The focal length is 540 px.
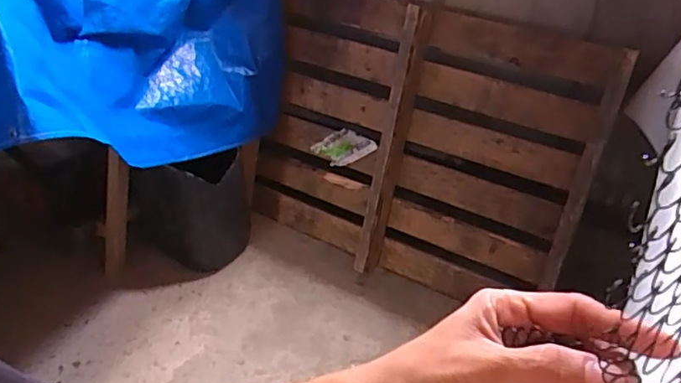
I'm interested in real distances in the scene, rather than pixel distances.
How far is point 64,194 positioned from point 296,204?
0.726 m

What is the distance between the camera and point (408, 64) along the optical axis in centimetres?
130.4

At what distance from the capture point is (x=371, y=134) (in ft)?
4.893

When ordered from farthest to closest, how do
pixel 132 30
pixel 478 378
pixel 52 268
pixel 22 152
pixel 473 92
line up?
1. pixel 22 152
2. pixel 52 268
3. pixel 473 92
4. pixel 132 30
5. pixel 478 378

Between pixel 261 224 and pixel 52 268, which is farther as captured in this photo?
pixel 261 224

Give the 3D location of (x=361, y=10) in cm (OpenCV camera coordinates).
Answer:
(5.7, -47.5, 140.9)

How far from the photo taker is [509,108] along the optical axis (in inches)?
50.73

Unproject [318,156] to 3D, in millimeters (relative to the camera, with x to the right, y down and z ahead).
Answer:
(-64, -103, 1579)

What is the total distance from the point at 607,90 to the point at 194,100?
94.0 centimetres

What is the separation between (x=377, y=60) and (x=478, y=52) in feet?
0.877

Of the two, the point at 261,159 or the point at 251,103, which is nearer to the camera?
the point at 251,103

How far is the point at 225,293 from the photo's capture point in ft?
4.913

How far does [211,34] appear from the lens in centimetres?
138.4

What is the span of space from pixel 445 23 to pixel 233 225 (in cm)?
80.3

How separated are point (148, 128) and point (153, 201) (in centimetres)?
39.5

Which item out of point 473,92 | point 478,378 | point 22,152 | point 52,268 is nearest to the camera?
point 478,378

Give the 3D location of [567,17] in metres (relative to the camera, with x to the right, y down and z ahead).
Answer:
(0.536, -0.412, 1.250)

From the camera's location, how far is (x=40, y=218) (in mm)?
1565

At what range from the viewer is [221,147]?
138.0 centimetres

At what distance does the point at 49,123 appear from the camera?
0.753 m

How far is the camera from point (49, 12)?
3.191 feet

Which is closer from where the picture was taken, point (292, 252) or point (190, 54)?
point (190, 54)

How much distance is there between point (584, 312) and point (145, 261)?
1.476 metres
